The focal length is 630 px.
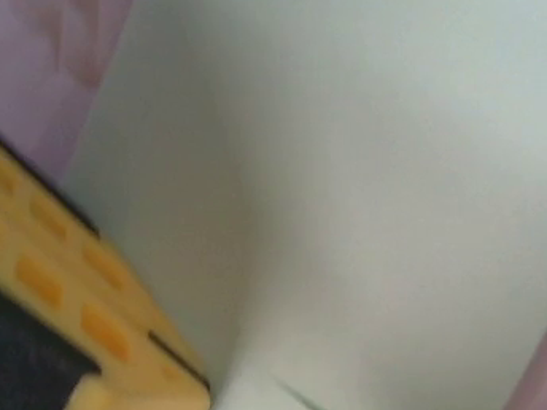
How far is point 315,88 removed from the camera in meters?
0.113

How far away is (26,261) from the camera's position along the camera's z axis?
0.088 meters

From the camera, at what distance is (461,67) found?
102mm

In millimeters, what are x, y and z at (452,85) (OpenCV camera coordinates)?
(29, -20, 103)

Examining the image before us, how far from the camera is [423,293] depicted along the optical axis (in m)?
0.100

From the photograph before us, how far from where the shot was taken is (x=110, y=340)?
9.4cm

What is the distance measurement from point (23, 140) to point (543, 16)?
0.105 meters

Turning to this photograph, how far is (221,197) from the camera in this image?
0.390ft

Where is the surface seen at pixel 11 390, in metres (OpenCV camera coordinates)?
(-0.029, 0.021, 0.073)

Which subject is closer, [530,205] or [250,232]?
[530,205]

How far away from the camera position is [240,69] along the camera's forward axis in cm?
12.0

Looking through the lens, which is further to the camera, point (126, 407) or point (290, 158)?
point (290, 158)

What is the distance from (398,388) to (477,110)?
47 millimetres

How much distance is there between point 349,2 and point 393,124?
0.024 meters

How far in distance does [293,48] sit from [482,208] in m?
0.045

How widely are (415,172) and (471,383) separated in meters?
0.036

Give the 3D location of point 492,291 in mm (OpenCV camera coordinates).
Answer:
(35, 14, 95)

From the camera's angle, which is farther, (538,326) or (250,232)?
(250,232)

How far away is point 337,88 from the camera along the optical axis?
0.366 ft

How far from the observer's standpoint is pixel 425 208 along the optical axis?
10.2 centimetres
